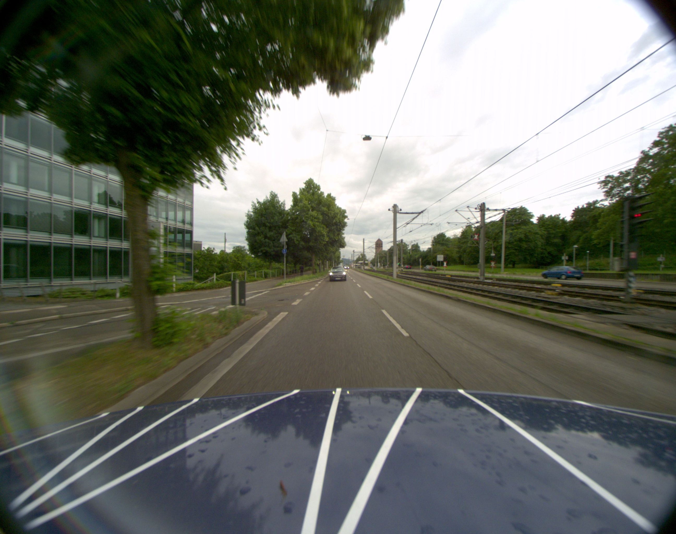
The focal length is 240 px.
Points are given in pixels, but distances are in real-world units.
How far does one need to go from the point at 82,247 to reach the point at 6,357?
26.3 meters

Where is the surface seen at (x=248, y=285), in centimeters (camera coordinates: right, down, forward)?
(-742, 128, 1943)

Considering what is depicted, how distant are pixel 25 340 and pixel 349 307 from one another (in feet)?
29.4

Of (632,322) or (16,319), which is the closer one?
(632,322)

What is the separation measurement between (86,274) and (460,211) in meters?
38.0

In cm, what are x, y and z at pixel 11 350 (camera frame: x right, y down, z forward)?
(-716, 176, 518)

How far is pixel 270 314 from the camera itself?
821 cm

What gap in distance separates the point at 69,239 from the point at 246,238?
56.1ft

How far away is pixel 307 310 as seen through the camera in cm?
878

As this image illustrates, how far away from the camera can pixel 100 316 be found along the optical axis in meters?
8.80

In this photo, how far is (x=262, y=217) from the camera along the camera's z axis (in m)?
32.9

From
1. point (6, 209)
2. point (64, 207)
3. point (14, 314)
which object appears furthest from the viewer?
point (64, 207)

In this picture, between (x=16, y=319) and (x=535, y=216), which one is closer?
(x=16, y=319)

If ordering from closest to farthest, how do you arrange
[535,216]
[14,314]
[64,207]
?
1. [14,314]
2. [64,207]
3. [535,216]

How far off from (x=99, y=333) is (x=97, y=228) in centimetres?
2688

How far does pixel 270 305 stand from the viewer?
9.93 metres

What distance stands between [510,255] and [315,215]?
50629 mm

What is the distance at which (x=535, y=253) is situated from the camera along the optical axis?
54.1 meters

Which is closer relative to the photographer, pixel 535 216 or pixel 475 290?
pixel 475 290

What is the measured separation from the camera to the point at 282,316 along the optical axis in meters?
7.91

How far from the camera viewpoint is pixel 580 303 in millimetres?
9908

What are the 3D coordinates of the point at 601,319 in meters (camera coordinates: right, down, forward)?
(8.45, 1.61, 7.66)

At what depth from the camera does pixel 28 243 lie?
19.6 m
